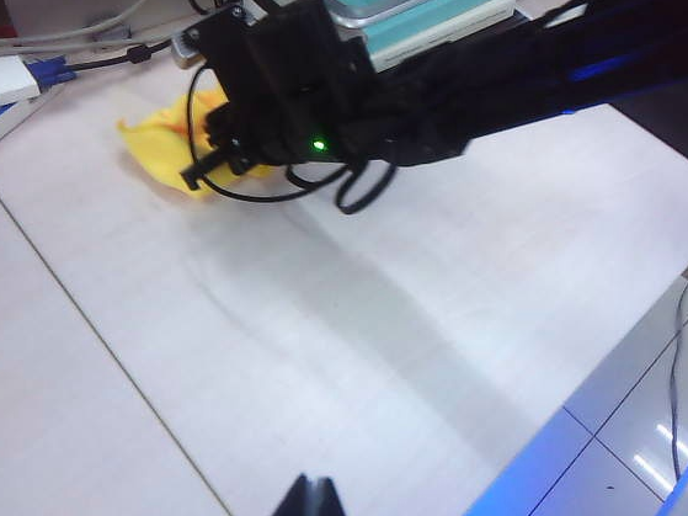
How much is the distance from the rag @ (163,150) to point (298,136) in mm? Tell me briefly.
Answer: Around 170 mm.
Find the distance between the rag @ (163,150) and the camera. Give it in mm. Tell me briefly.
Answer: Close to 513 mm.
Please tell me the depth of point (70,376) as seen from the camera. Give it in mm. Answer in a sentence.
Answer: Its depth is about 419 mm.
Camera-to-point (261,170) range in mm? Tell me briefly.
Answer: 556 mm from the camera.
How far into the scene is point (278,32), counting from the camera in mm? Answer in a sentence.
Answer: It's about 358 mm away.
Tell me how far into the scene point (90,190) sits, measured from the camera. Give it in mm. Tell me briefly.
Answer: 519 mm.
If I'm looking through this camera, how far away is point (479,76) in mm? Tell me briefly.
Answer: Estimated at 323 mm.
